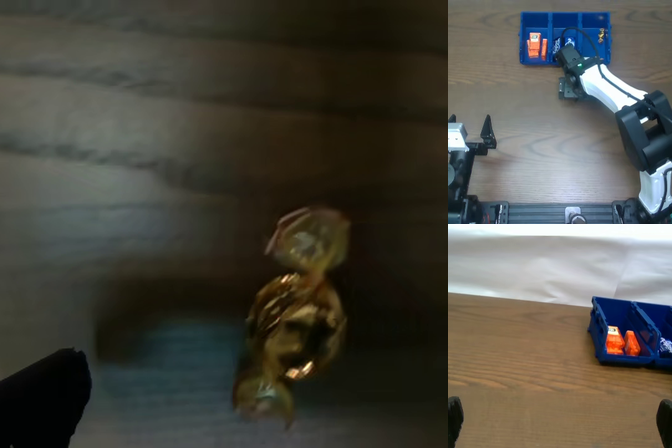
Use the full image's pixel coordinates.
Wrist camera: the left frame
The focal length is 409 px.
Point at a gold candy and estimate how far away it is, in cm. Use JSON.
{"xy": [296, 311], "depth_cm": 9.8}
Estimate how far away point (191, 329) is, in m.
0.11
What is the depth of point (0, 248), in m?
0.10
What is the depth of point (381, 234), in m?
0.10
